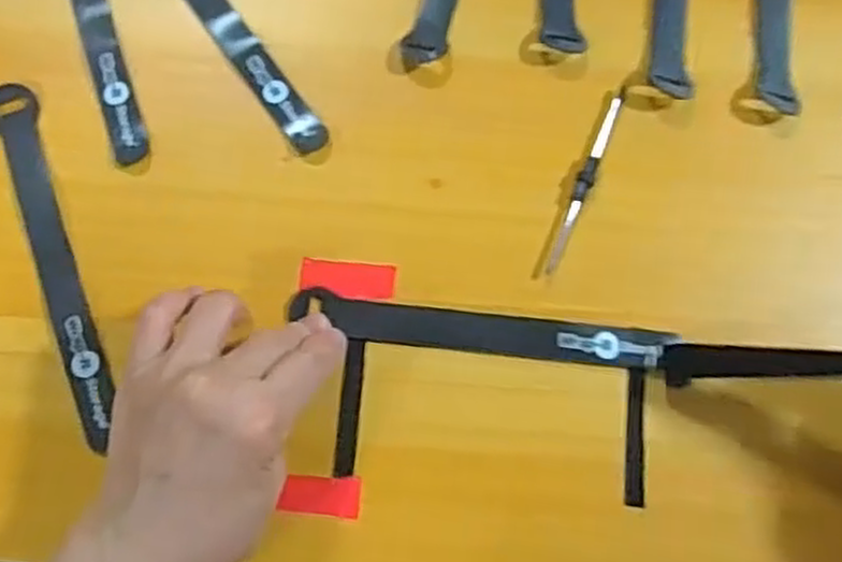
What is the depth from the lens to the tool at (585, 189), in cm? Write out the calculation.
Edge pixels: (624, 84), (546, 272)
True span across the view ≈ 10.7 cm
Span in pixels = sqrt((624 - 546)^2 + (272 - 84)^2) = 204 px
Focal length ≈ 830 px
Depth = focal length * true span / span in pixels = 830 * 10.7 / 204 = 43.5 cm
